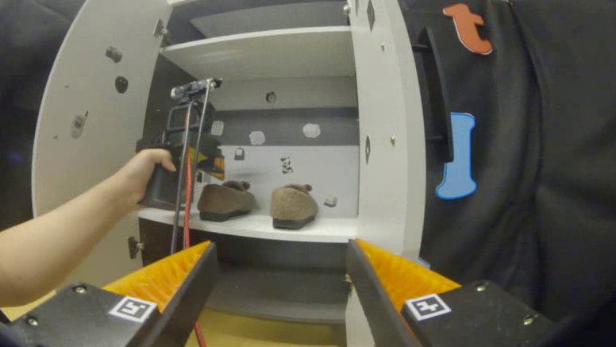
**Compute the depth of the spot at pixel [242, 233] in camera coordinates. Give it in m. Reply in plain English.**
Estimated at 0.427 metres.

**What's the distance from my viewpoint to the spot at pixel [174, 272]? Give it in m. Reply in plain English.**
Close to 0.105 metres.

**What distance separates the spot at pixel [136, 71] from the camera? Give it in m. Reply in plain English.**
0.406 metres.

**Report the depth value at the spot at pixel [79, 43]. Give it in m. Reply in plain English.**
Estimated at 0.235 metres.

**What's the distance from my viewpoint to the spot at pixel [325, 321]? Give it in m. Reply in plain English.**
Roughly 0.395 metres.

